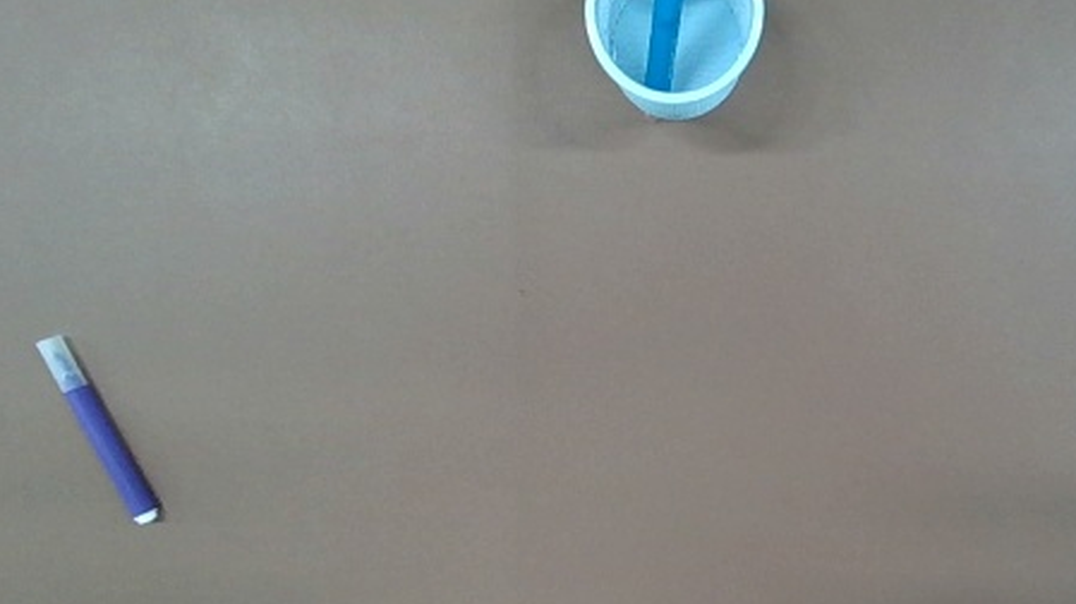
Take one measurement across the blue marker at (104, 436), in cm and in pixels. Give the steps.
Actual span ≈ 13.4 cm
Endpoints: (49, 338), (153, 522)
Span in pixels = √((153 - 49)² + (522 - 338)²) = 211 px
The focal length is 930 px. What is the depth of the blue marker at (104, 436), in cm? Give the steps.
Distance = focal length · actual span / span in pixels = 930 · 13.4 / 211 = 59.1 cm
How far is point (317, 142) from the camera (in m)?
0.570
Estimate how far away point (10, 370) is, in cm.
60.1
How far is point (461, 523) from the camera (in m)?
0.622
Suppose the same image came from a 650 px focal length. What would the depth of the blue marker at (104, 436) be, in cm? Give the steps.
Distance = focal length · actual span / span in pixels = 650 · 13.4 / 211 = 41.3 cm
